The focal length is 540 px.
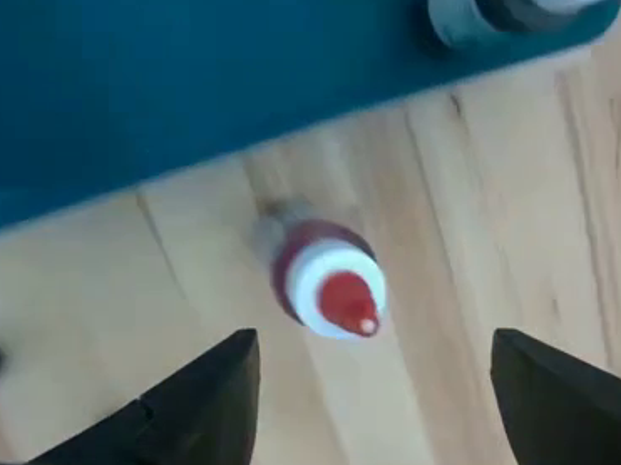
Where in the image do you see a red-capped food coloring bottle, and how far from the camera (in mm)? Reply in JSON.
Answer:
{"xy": [330, 286], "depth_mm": 152}

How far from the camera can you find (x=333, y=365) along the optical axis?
0.871ft

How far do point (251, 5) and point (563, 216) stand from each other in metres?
0.182

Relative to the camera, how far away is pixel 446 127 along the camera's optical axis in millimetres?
256

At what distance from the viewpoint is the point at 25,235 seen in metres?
0.230

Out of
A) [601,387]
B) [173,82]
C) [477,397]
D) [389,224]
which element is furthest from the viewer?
[477,397]

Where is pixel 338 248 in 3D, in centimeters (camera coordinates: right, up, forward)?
(0.8, -0.5, 15.7)

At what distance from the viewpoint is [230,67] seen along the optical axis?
23.5 centimetres

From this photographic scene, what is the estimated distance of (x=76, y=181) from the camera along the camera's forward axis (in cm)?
23.1

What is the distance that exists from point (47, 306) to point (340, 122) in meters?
0.151

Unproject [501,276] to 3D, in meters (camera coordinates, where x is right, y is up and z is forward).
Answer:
(0.098, -0.023, 0.275)

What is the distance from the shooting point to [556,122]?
0.267 meters

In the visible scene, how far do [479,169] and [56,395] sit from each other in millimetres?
222

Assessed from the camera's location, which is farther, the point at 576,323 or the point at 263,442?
the point at 576,323

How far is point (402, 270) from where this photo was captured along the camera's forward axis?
264 mm

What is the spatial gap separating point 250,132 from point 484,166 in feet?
0.372

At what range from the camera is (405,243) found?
0.858 feet

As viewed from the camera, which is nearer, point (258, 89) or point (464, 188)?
point (258, 89)
